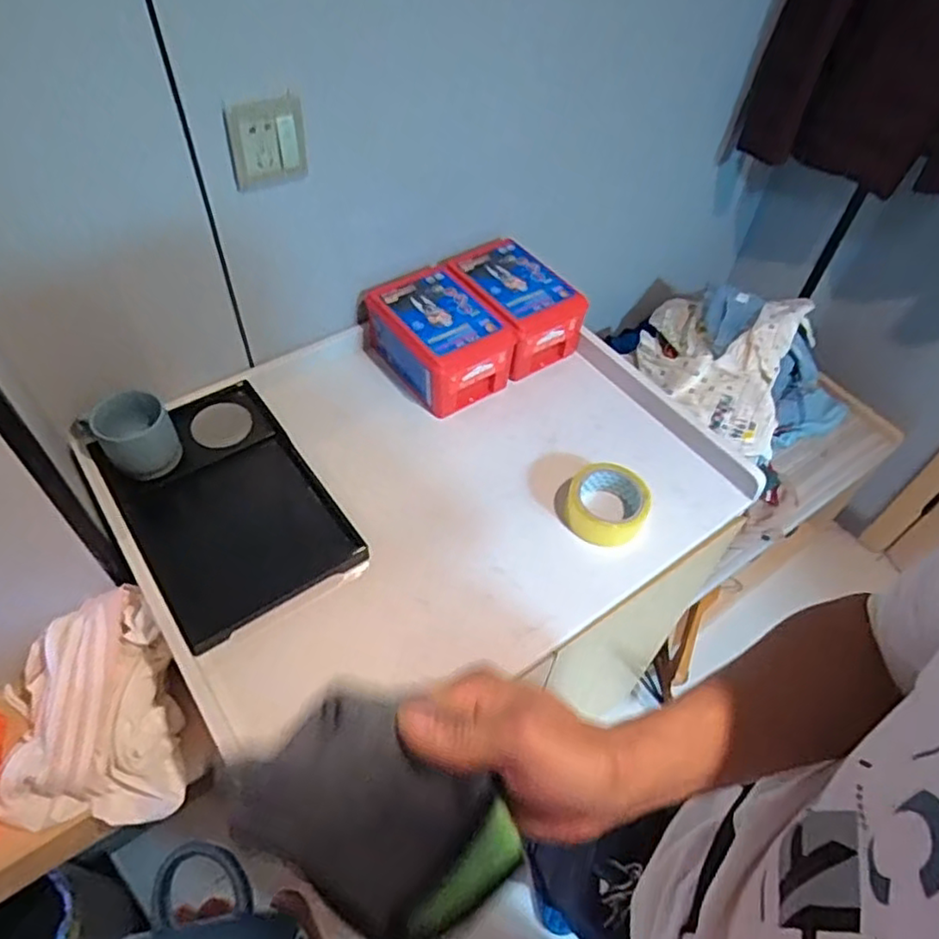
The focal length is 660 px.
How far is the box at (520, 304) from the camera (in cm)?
103.8
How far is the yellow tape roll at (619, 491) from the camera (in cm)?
85.7
